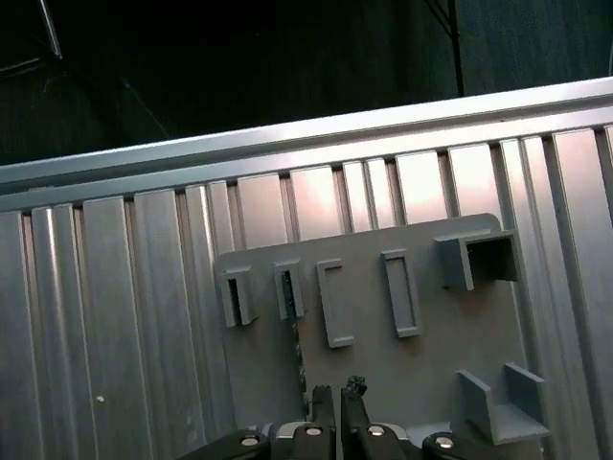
I need the actual distance from the surface at (x=335, y=211) to the surface at (x=593, y=372), not the on-screen one. [cm] Format: JSON
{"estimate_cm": 22.1}
distance the surface at (x=537, y=308) and the surface at (x=104, y=233)
[cm] Format: JSON
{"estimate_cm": 32.3}
Check whether the distance from the camera to the surface at (x=77, y=397) exceeds 60 cm. Format: JSON
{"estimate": false}
Between the surface at (x=221, y=201) and the surface at (x=77, y=397), what's the distance in cm? Format: JSON
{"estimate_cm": 17.7}
Estimate how far from the lens the surface at (x=537, y=308) is. [cm] Format: JSON
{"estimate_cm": 27.5}
How far off is the surface at (x=335, y=211) from whoever took this picture in cm? Format: JSON
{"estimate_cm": 27.9}
From the camera, how far is the surface at (x=104, y=233) in cm? Format: JSON
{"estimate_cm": 28.0}
Depth reading at the surface at (x=221, y=201) in cm? Format: JSON
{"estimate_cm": 28.0}
